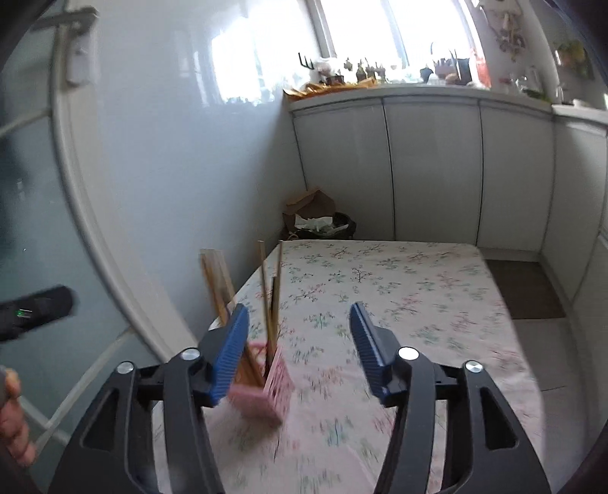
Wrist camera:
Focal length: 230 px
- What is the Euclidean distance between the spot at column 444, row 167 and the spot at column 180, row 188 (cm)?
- Around 92.0 cm
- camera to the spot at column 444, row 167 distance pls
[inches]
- Around 30.0 in
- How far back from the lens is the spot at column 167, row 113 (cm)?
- Around 42.1 cm
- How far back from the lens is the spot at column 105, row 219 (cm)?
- Around 24.3 cm
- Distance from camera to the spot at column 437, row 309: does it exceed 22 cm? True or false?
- True
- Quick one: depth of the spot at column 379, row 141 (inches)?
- Around 32.8 in
